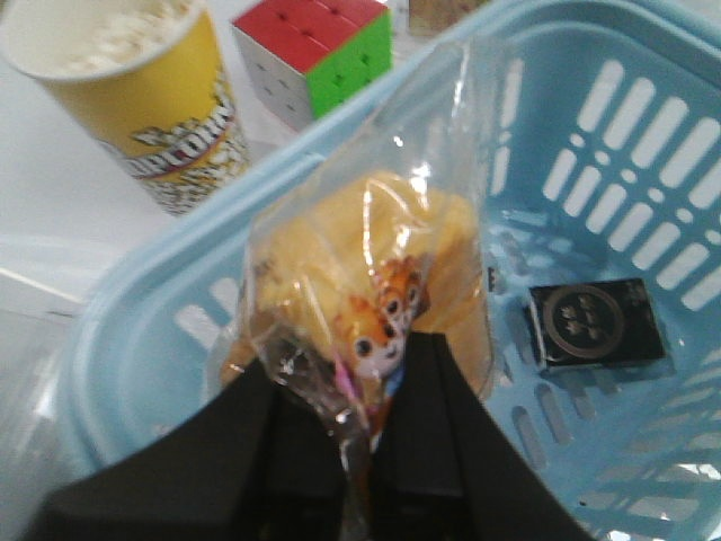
[request] Estimate the camera's range to pixel x=335, y=417. [centimetres] Answer in a sentence.
[reply] That's 9.0 centimeters.
[request] From this vantage point, how far off is pixel x=470, y=87 in centimetres? Answer in a sentence.
[reply] It's roughly 14.7 centimeters from the lens.
[request] Pixel x=288, y=404 and pixel x=668, y=125: distance in centimetres? Tell me briefly.
[reply] approx 27.3 centimeters
[request] Which one's nearer, pixel x=668, y=125 or pixel x=8, y=361? Tell me briefly.
[reply] Pixel x=668, y=125, by the look of it.
[request] How far does pixel x=374, y=377 lie from the point of view of this shot in centimetres? Tell me briefly.
[reply] Roughly 9.5 centimeters.
[request] what is distance of pixel x=288, y=404 to the camera
[centimetres] Tell me briefly.
[reply] Looks like 9.3 centimeters.
[request] Guess how far pixel x=608, y=462 is from the lens. [centimetres] Tell me briefly.
[reply] 33.3 centimeters or so.
